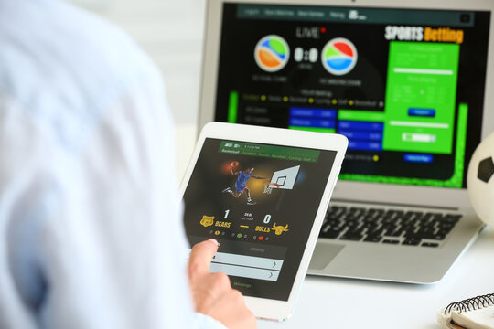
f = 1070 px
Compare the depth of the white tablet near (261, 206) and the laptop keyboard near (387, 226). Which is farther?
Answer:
The laptop keyboard lies farther out.
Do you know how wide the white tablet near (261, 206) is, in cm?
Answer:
Somewhere near 13.1 cm.
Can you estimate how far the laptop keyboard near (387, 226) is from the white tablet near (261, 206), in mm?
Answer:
Roughly 253 mm in a straight line.
